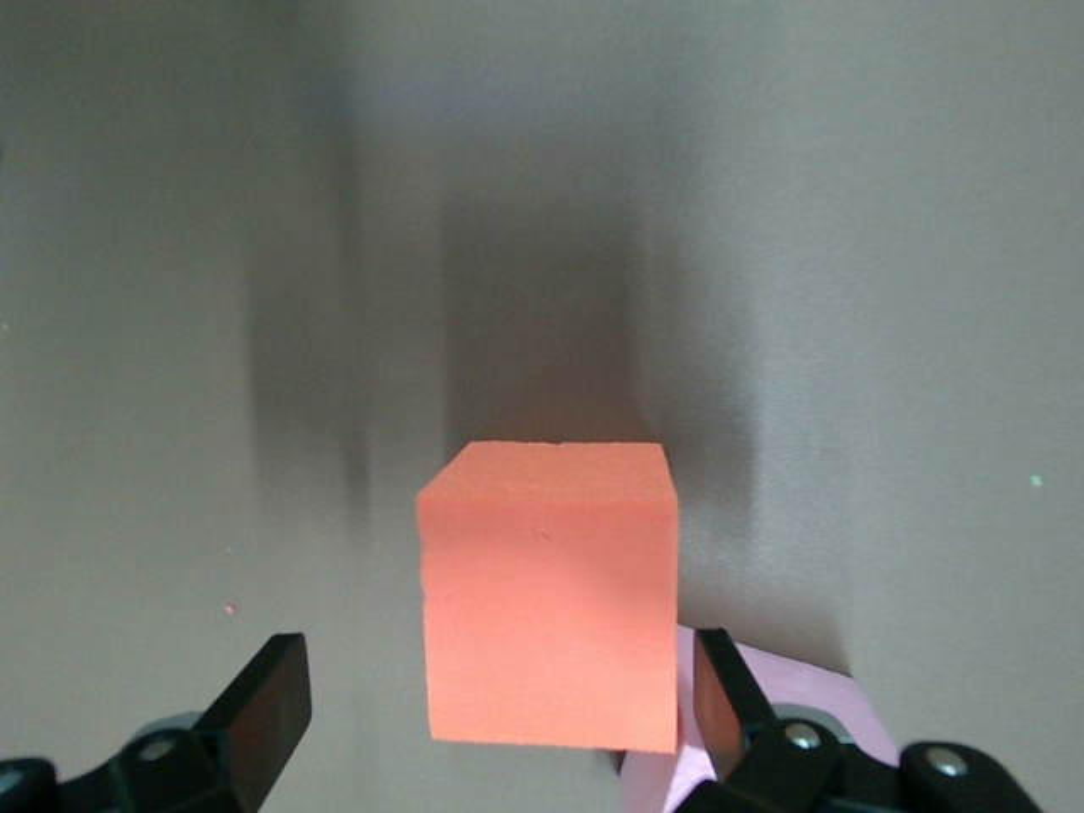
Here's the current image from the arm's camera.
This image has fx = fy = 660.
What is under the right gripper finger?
A pale purple block is partly hidden under the right gripper finger.

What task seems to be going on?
The gripper seems to be handling foam-like blocks, with its open fingers on either side of an orange one.

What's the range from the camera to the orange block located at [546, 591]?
Approximately 14.4 cm

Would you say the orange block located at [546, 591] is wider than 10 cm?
No

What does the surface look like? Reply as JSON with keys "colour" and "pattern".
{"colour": "grey", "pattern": "plain"}

